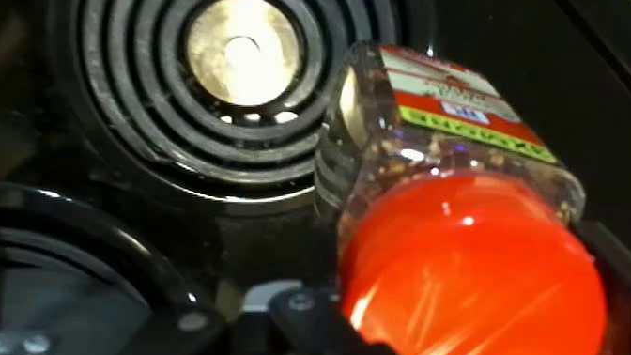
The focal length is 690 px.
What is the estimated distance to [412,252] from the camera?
0.131m

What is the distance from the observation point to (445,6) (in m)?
0.344

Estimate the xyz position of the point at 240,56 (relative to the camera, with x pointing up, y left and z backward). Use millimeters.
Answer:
(58, 36, -333)

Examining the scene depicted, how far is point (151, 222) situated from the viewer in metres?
0.378

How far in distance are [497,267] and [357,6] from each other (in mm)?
221

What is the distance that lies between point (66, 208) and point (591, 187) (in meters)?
0.291

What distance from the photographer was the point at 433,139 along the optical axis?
0.170m

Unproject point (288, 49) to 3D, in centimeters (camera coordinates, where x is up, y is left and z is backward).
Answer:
(6.2, 1.3, -33.3)

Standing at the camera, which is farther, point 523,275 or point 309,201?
point 309,201

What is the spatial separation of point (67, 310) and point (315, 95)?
15.7 cm

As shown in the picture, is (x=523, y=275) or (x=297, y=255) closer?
(x=523, y=275)

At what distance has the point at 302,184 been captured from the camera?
0.372 m

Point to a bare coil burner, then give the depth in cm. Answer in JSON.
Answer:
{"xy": [244, 51], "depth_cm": 33.1}

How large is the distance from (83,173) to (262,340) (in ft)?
0.885

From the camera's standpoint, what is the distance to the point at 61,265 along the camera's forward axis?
367 mm

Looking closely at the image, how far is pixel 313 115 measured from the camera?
34.6 centimetres

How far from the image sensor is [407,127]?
0.171 meters
